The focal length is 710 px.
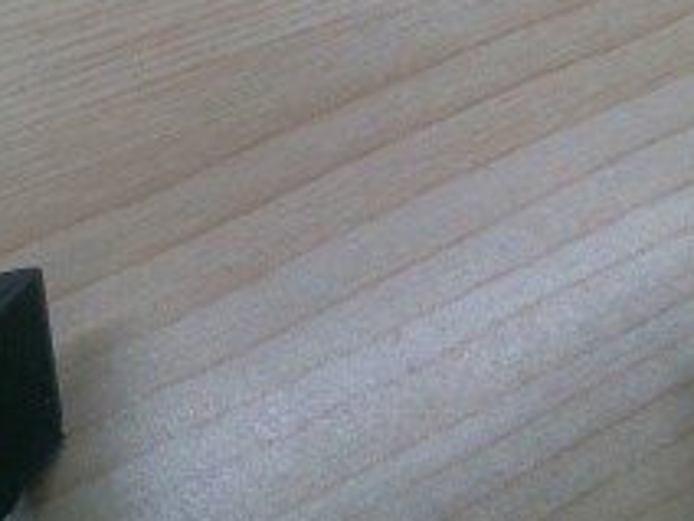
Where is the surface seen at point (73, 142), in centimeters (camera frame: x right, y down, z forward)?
(-4.5, -2.0, 11.6)

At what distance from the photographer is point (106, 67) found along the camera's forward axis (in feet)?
0.403

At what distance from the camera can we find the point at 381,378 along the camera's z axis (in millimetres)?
101

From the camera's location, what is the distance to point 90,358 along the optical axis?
0.101 m

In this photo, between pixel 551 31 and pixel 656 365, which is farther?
pixel 551 31

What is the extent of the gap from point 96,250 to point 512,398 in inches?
2.58

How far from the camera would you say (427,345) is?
0.104 m

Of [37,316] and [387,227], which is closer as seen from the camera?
[37,316]

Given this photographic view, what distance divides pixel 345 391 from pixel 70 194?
0.177 feet

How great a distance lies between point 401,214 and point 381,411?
0.031 m

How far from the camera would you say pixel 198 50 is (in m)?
0.125

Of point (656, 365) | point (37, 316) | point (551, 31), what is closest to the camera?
point (37, 316)

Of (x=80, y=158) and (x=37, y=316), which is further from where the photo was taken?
(x=80, y=158)

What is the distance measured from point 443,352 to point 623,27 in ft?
0.234

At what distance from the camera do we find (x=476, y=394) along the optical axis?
0.101 metres

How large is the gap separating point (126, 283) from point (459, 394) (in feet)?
0.170

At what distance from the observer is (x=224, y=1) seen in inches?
5.12

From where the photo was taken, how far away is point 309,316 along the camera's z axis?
10.5cm

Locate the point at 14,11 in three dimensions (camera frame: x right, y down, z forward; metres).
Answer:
(-0.061, -0.046, 0.128)

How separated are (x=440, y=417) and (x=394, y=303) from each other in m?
0.018

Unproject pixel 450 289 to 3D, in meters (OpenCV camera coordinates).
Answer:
(0.015, 0.004, 0.107)

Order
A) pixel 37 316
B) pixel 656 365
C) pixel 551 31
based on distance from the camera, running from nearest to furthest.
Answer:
pixel 37 316 → pixel 656 365 → pixel 551 31

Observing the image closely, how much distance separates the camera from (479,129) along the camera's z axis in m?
0.120
